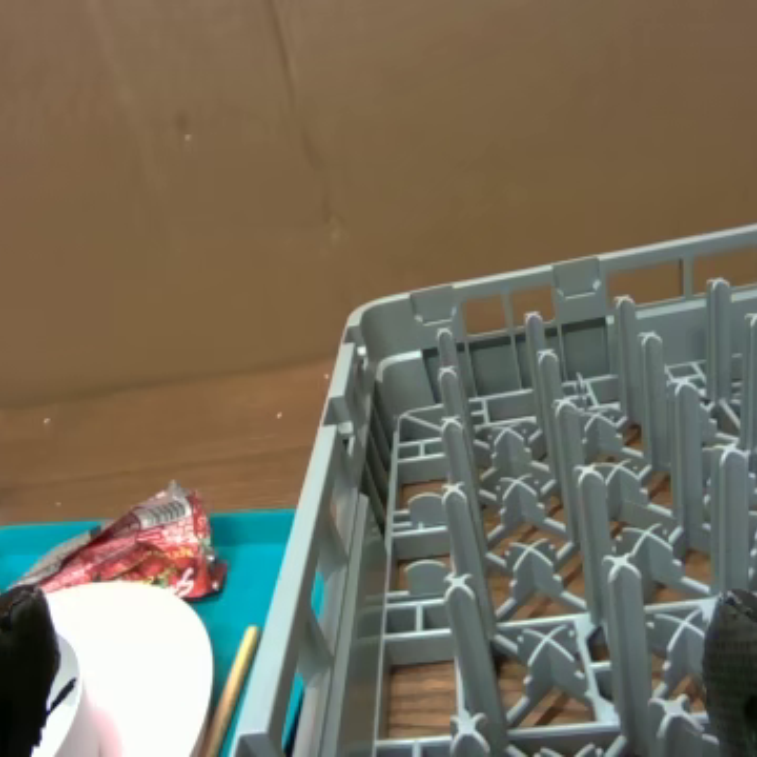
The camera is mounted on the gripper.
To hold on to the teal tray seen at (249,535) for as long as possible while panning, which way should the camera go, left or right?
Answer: Left.
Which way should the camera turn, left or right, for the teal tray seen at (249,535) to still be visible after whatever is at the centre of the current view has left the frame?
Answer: Left.
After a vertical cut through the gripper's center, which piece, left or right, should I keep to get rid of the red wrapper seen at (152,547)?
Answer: Right.
